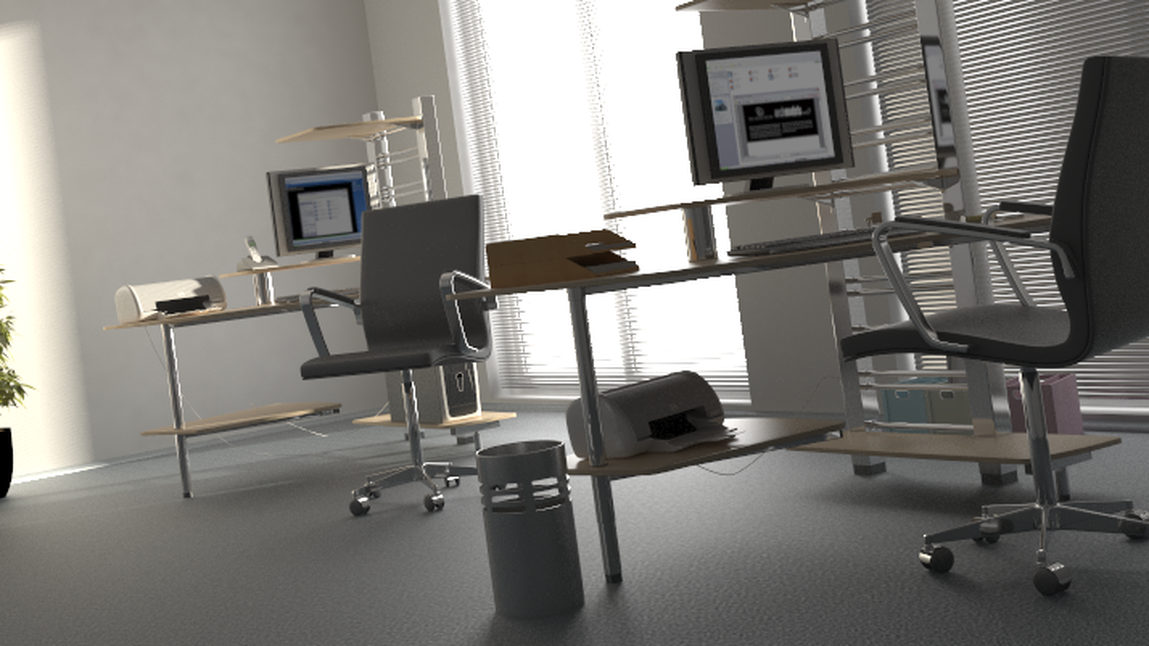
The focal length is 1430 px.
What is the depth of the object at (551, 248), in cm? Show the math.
Opposite edges: (486, 257), (635, 243)
Physical size ≈ 37.9 cm
Size in pixels = √((635 − 486)² + (257 − 243)²) = 150 px
Depth = focal length × physical size ÷ size in pixels = 1430 × 37.9 ÷ 150 = 361.3 cm
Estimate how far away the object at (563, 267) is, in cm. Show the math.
Opposite edges: (489, 278), (635, 262)
Physical size ≈ 37.4 cm
Size in pixels = √((635 − 489)² + (278 − 262)²) = 147 px
Depth = focal length × physical size ÷ size in pixels = 1430 × 37.4 ÷ 147 = 363.8 cm
